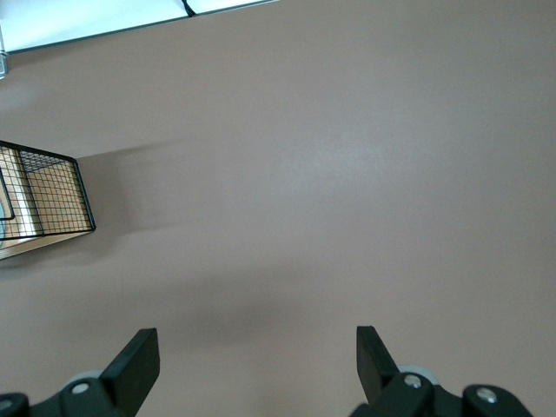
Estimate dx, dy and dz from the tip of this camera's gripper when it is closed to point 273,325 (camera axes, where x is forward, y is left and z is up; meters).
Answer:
(0.515, 0.003, -0.174)

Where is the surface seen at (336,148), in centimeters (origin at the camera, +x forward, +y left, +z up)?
(66.3, -11.1, 12.0)

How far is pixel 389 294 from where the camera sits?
0.66m

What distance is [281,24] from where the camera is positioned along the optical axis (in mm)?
664

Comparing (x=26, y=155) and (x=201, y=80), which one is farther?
(x=201, y=80)

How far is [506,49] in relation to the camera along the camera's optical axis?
0.64 metres

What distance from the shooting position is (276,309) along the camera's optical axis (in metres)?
0.68

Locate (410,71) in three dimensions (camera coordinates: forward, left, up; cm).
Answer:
(65.0, -25.3, 26.9)

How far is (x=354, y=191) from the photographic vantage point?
662mm

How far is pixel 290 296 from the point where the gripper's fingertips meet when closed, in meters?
0.53

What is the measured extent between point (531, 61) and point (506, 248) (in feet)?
1.19

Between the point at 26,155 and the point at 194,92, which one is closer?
the point at 26,155

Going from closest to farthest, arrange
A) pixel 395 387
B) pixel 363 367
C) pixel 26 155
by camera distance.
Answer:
1. pixel 395 387
2. pixel 363 367
3. pixel 26 155

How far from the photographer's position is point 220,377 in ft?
2.26

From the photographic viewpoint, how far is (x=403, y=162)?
65.5 cm

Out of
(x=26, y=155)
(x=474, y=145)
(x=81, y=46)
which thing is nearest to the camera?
(x=26, y=155)

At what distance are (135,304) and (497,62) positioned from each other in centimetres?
86.5

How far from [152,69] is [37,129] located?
277mm

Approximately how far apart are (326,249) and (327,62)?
0.37 meters

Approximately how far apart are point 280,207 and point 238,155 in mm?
133

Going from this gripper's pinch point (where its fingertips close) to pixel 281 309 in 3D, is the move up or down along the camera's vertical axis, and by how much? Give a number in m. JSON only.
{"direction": "down", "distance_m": 0.141}

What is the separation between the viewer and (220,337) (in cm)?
68.6

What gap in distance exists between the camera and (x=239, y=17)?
0.67 meters

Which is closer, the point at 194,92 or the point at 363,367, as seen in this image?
the point at 363,367

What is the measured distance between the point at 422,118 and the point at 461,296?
357 mm

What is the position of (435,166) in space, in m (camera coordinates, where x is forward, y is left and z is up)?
(0.651, -0.302, 0.085)

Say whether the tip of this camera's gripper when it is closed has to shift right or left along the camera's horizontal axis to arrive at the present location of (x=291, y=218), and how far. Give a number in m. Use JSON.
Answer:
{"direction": "right", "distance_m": 0.033}
